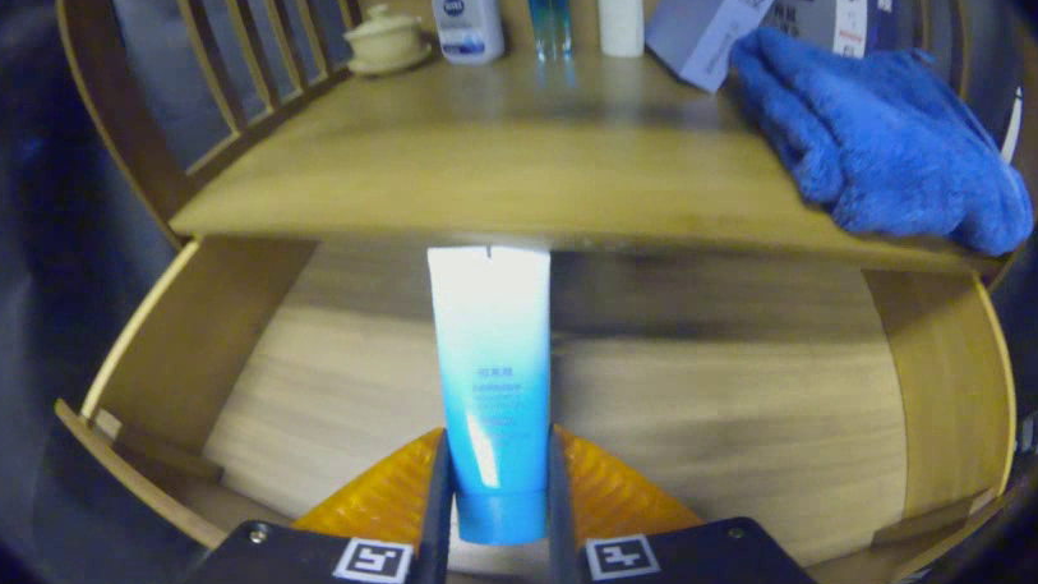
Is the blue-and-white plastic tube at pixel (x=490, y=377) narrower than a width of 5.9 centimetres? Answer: yep
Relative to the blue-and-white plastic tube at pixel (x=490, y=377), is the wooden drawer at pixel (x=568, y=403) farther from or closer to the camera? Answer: farther
